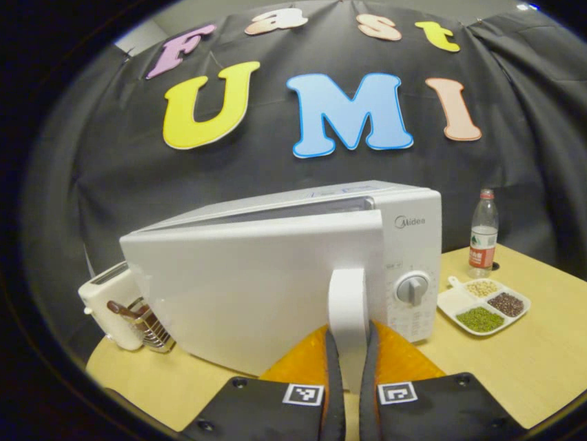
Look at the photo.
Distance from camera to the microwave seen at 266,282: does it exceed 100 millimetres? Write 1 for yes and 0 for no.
1

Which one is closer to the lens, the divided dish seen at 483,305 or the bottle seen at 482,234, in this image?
That's the divided dish.

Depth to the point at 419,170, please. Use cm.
Close to 55.2 centimetres.

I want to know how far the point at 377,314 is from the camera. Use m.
I'd estimate 0.137 metres.

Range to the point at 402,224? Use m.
Looks like 0.196 metres.

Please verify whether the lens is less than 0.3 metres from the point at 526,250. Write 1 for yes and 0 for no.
0

